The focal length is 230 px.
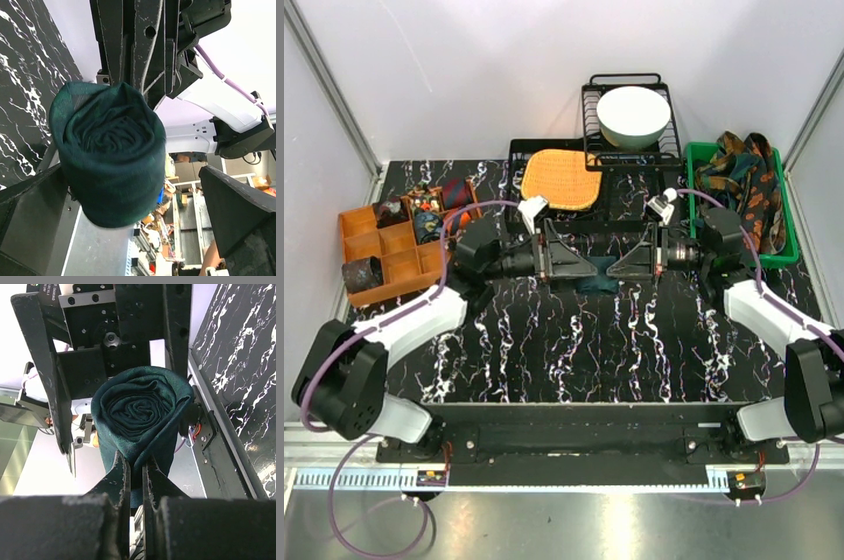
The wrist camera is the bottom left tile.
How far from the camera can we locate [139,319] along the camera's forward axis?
0.626 feet

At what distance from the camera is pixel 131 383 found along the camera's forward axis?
0.530ft

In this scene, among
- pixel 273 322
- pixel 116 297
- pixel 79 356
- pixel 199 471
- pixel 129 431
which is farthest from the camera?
pixel 199 471

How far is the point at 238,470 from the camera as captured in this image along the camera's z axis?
1.415 feet

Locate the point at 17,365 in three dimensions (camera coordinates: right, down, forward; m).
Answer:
(-0.429, -0.199, 0.803)

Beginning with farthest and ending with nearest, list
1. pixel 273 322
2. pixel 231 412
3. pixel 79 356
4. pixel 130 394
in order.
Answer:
pixel 231 412
pixel 273 322
pixel 79 356
pixel 130 394

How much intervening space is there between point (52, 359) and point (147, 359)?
0.284 feet

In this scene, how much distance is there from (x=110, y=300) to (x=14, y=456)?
3651 mm

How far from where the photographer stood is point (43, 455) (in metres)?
2.50

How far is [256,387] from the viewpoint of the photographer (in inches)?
16.26

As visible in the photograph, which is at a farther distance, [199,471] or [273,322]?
[199,471]

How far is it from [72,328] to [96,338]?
2.2cm

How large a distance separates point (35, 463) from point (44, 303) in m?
2.53

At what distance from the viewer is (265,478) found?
36.4 centimetres

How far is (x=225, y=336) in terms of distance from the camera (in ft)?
1.77

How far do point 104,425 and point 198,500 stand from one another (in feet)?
0.34

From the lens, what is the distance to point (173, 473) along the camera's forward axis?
740mm

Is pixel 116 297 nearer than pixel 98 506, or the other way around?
pixel 98 506

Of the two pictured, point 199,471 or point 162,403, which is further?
point 199,471

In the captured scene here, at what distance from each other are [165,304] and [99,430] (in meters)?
0.11

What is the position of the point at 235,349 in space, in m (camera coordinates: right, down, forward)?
(0.213, -0.158, 0.493)

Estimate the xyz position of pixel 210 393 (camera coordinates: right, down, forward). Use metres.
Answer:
(0.186, -0.074, 0.576)

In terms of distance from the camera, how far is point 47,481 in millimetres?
2295
